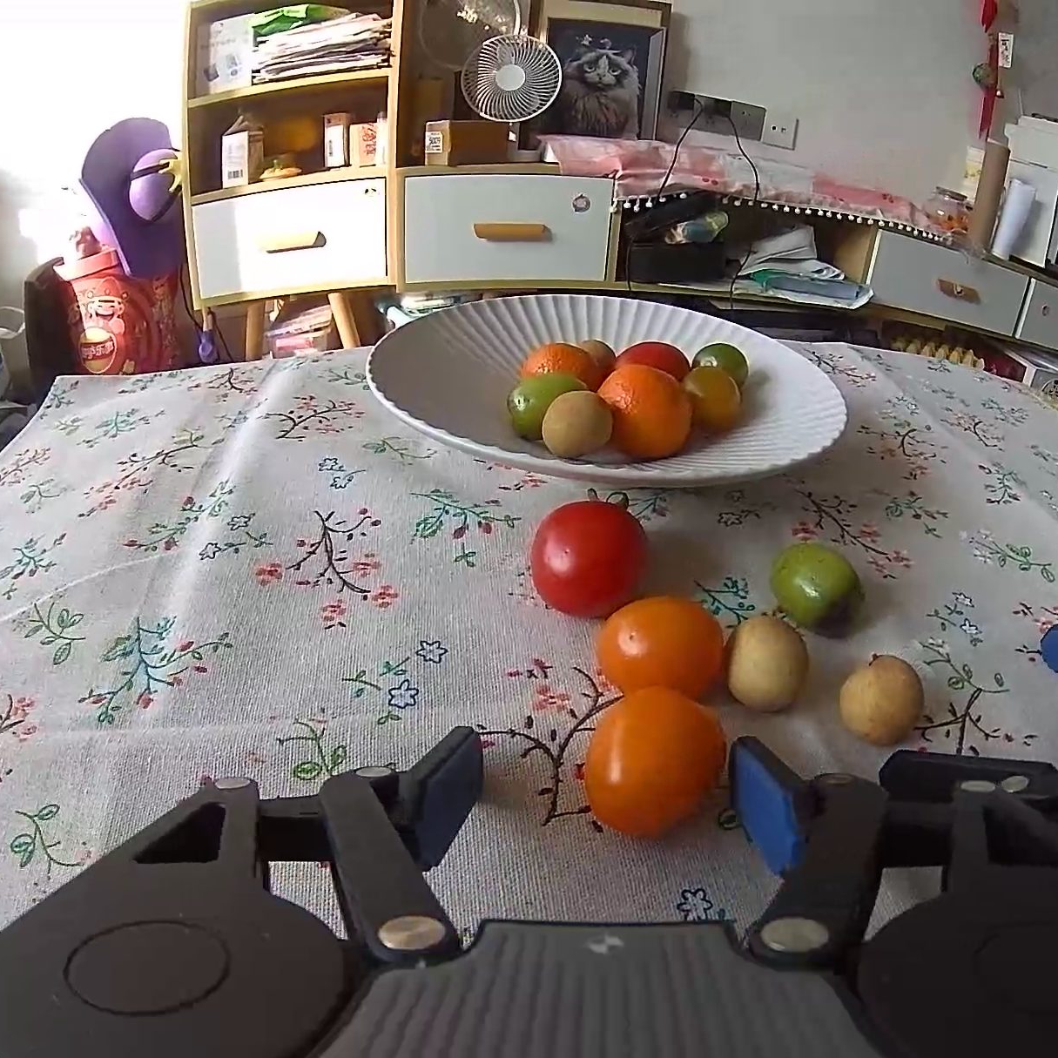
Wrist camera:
1. Teleop here, how wide is the red tomato at <588, 555> so I can set the jaws? Give it in millimetres. Reply in plain English.
The red tomato at <588, 555> measures 35 mm across.
2. Depth-wise, the small tan fruit at <883, 697> or the white ridged plate: which comes first? Reply in plain English.
Looking at the small tan fruit at <883, 697> and the white ridged plate, what sits nearer the lens is the small tan fruit.
3. Say the depth of the green fruit at <815, 583>. Give it in millimetres. Reply in plain English.
In this image, the depth of the green fruit at <815, 583> is roughly 194 mm.
